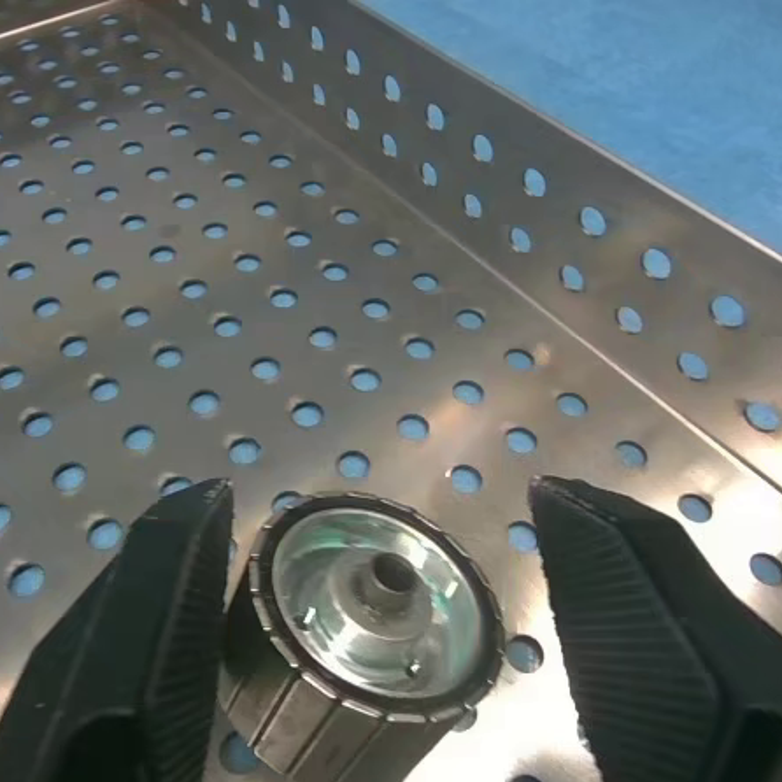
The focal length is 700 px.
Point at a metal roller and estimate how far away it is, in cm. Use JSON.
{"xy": [365, 632], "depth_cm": 9.6}
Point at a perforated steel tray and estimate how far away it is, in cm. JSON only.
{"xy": [104, 255], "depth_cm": 18.9}
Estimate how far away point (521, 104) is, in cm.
15.9
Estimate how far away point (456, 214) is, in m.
0.192
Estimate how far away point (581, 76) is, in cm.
24.3
